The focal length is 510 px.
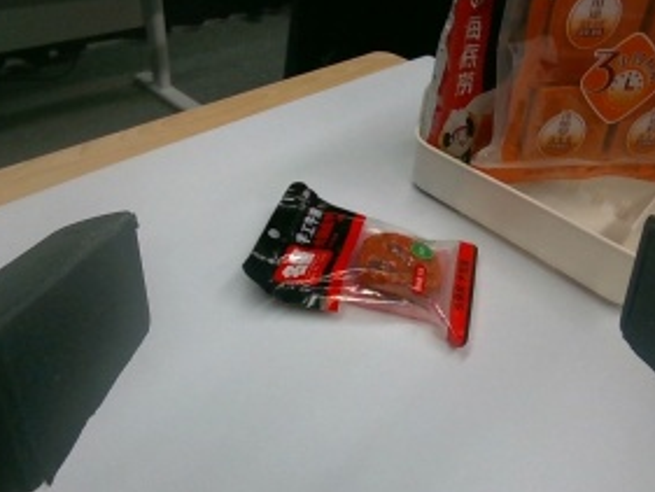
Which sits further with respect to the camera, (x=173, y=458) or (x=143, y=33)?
(x=143, y=33)

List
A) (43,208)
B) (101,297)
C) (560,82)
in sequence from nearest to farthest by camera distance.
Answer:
(101,297), (560,82), (43,208)

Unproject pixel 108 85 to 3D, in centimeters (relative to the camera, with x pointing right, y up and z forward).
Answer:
(-82.5, 60.7, 195.9)

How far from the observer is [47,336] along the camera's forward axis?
64mm

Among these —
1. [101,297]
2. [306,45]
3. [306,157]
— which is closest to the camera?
[101,297]

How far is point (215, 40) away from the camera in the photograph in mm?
2382

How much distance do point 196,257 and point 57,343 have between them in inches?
11.82

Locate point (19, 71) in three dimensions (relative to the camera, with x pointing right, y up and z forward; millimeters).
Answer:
(-1159, 660, 1969)

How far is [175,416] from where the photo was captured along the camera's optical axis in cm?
26.8

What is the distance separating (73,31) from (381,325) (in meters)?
1.731

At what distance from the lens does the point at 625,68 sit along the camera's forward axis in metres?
0.345

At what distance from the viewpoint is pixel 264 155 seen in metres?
0.471

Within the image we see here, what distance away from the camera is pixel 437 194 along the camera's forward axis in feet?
1.423

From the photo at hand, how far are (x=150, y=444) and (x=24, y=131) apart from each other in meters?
1.727

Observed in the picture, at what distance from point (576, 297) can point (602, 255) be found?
0.136ft

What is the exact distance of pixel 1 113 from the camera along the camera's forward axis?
173.1cm

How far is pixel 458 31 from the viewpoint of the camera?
36.4 cm

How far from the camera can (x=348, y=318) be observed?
0.332m

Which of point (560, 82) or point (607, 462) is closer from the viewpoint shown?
point (607, 462)

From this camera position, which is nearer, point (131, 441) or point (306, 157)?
point (131, 441)

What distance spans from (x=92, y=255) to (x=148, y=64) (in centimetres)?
229.8

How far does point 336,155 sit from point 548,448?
313mm

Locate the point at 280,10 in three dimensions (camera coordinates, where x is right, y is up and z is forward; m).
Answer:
(-0.243, 1.245, 2.710)
